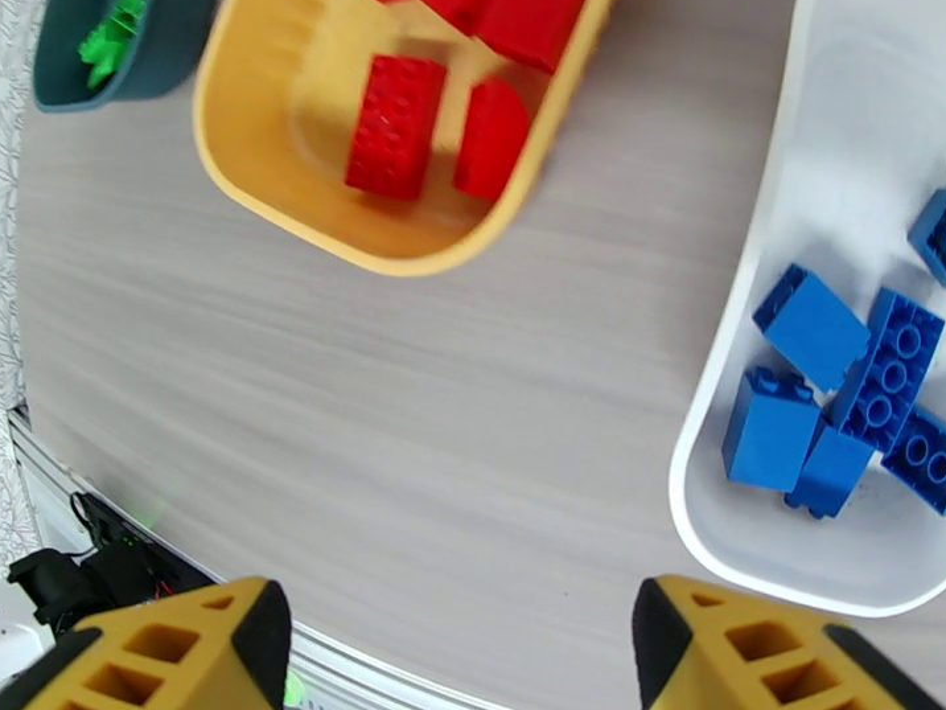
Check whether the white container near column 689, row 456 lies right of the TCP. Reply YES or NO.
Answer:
YES
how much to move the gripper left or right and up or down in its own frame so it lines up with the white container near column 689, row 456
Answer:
Right 7.1 cm / down 3.2 cm
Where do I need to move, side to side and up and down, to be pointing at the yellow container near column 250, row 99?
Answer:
Left 11.2 cm / up 7.8 cm
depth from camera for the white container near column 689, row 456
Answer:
17.5 cm
